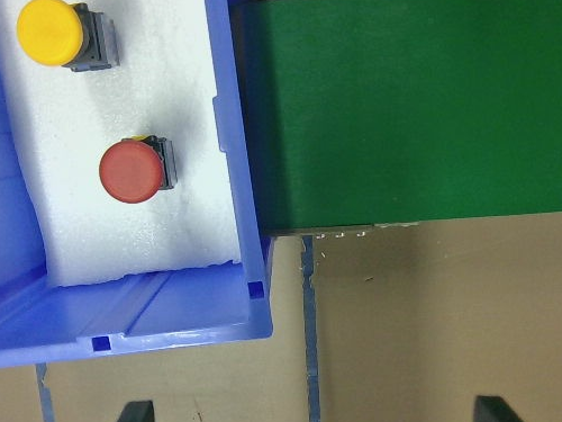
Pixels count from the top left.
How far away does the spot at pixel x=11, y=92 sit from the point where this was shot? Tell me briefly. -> Close to 379 mm.
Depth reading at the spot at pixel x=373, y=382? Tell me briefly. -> Estimated at 450 mm.
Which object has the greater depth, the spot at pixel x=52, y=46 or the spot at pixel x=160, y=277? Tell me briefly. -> My answer is the spot at pixel x=160, y=277.
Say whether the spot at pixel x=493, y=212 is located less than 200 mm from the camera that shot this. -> no
